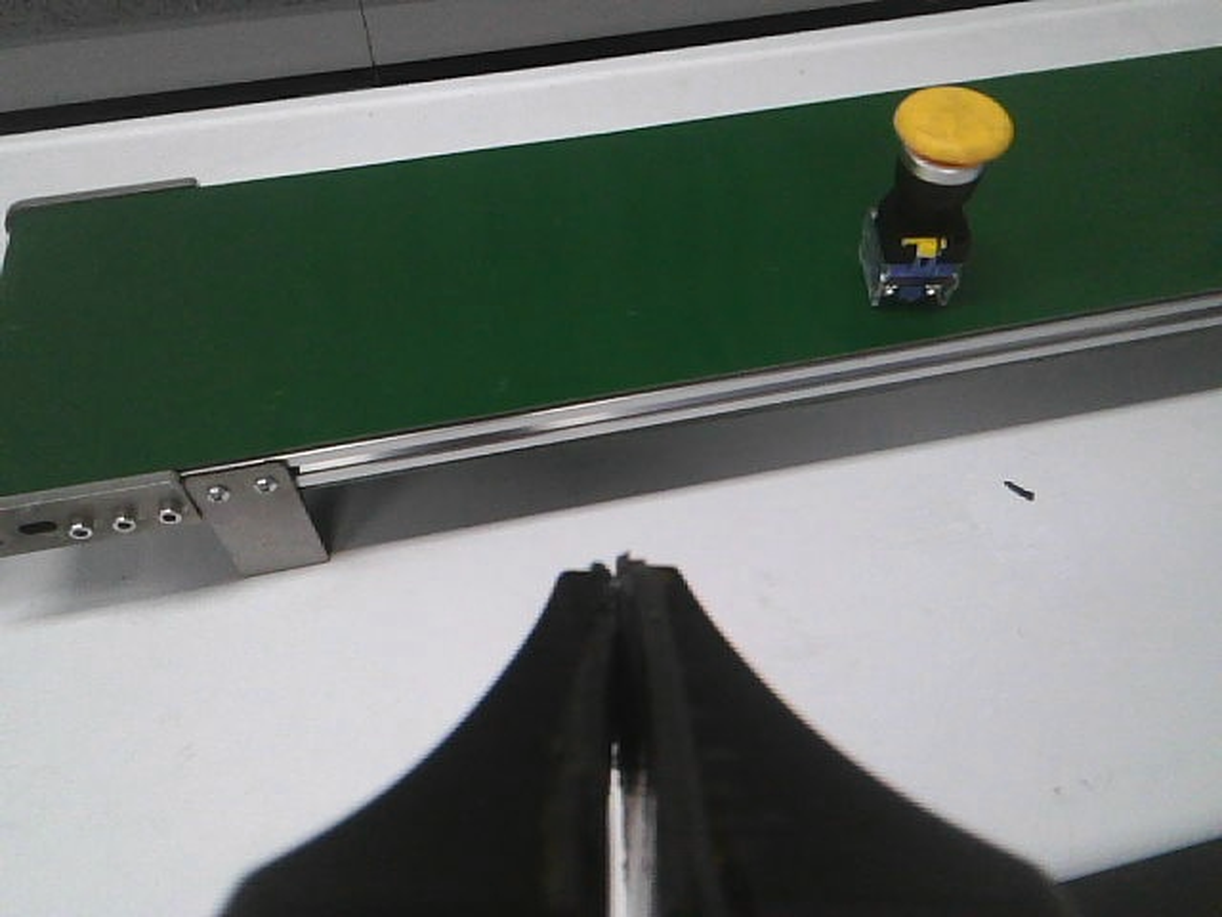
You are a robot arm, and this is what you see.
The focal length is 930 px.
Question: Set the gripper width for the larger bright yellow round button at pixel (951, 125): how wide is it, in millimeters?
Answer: 37 mm, roughly.

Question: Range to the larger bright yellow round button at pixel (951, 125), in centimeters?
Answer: It's 32 cm away.

